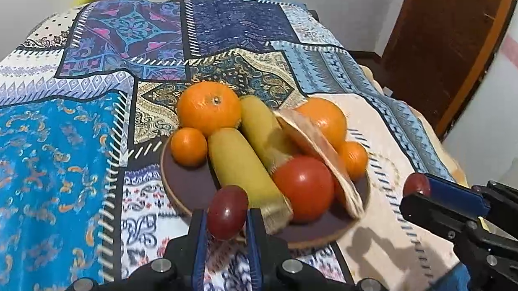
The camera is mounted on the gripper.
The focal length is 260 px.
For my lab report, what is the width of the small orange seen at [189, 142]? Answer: ~0.032m.
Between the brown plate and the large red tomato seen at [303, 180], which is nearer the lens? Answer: The large red tomato.
